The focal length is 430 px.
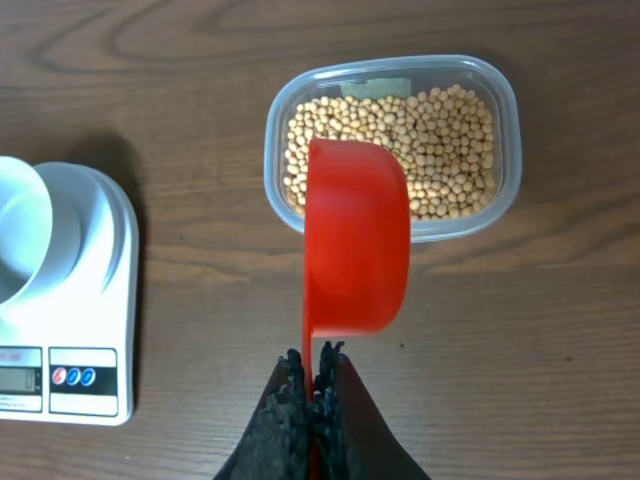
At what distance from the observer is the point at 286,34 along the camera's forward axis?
0.39 metres

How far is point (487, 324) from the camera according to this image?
31.5 cm

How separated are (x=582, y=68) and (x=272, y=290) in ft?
0.97

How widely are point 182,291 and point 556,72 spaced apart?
0.35 m

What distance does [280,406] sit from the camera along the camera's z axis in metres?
0.08

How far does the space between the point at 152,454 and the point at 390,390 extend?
0.652ft

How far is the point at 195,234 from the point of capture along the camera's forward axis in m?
0.37

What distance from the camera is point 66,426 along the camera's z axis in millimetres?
362

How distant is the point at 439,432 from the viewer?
0.31 m

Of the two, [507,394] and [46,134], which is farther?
[46,134]

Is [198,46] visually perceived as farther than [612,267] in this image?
Yes

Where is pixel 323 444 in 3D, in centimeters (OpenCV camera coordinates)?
(0.0, 3.1, 6.6)

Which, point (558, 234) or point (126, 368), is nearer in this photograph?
point (558, 234)

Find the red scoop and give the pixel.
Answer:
(355, 240)

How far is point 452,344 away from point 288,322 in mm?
123

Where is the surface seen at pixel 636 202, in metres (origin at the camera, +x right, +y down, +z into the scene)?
(0.224, -0.027, 0.313)

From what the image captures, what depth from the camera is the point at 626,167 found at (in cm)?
31.9

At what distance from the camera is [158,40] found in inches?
16.29
